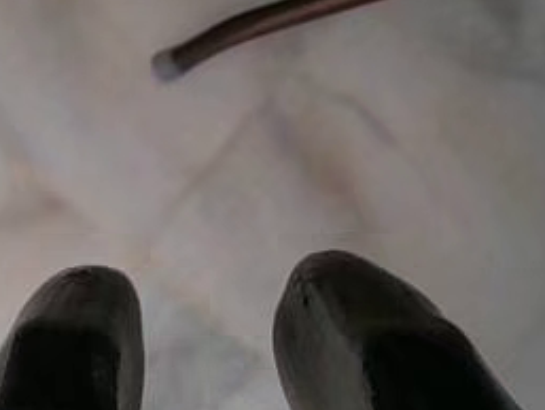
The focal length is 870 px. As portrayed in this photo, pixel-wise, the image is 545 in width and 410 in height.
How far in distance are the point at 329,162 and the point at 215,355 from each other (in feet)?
0.603

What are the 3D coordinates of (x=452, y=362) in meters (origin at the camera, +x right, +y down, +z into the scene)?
(0.015, 0.013, 0.074)

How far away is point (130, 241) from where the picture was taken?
28.01 inches

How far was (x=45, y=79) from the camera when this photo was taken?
77.0cm

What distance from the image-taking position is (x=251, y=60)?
764 millimetres

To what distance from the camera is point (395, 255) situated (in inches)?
27.72

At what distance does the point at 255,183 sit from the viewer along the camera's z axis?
722 millimetres

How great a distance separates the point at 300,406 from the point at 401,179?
0.635 metres

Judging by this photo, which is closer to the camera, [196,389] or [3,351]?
[3,351]

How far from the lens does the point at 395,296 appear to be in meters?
0.086

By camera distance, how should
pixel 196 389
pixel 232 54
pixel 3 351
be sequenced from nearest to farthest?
pixel 3 351
pixel 196 389
pixel 232 54

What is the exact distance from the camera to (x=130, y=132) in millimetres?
744

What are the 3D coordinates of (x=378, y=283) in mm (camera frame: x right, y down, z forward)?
(11, 8, 91)

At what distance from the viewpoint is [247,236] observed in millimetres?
709

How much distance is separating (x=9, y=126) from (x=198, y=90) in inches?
6.79

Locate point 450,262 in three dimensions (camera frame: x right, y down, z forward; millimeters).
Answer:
(137, 45, 702)

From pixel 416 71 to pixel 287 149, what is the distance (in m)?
0.128

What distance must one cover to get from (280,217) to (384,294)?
62.6 cm

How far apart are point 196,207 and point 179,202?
0.015 meters

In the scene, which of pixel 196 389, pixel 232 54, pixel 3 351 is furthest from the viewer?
pixel 232 54

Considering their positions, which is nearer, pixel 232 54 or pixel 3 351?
pixel 3 351

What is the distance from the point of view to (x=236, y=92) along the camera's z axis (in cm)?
75.2
